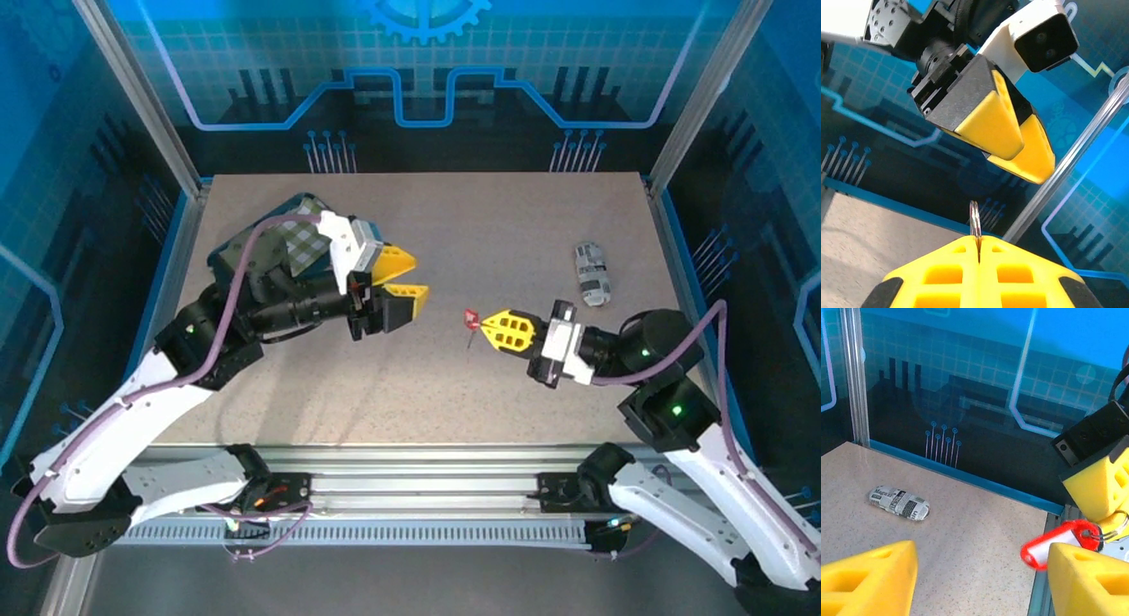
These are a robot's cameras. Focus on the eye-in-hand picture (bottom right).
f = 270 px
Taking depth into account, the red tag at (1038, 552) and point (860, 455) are 817 millimeters apart.
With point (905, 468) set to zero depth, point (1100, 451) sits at -659 millimeters.
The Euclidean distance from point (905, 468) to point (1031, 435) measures 399 millimeters.
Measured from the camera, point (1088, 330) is 567 millimeters away.
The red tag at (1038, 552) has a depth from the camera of 156 millimeters.
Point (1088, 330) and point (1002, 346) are 195 millimeters apart.
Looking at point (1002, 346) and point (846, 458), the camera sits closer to point (1002, 346).
